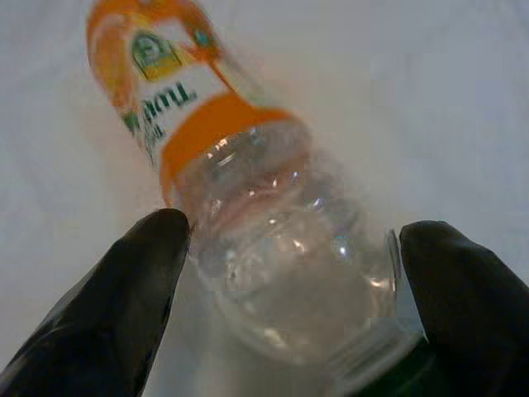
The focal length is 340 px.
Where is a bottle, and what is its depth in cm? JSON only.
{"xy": [293, 260], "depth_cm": 9.9}
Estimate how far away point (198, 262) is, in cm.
10.8
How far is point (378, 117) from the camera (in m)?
0.15
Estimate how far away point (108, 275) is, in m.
0.07
